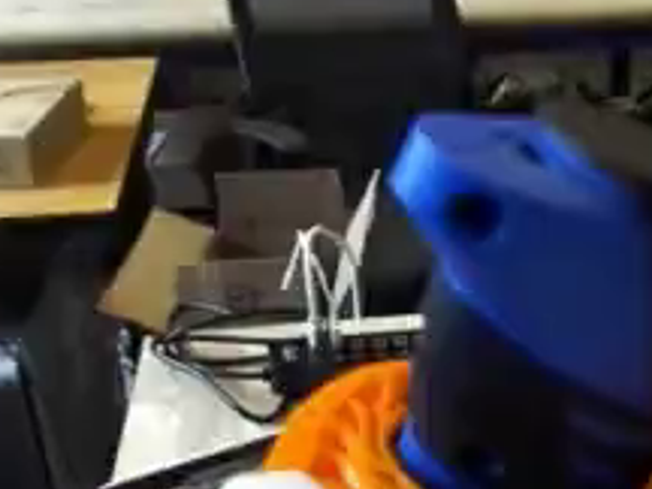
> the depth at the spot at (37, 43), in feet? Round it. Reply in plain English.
The camera is 7 feet from the spot at (37, 43).
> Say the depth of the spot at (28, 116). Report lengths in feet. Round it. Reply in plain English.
The camera is 5 feet from the spot at (28, 116).
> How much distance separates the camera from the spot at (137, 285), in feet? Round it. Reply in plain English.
Looks like 4 feet.
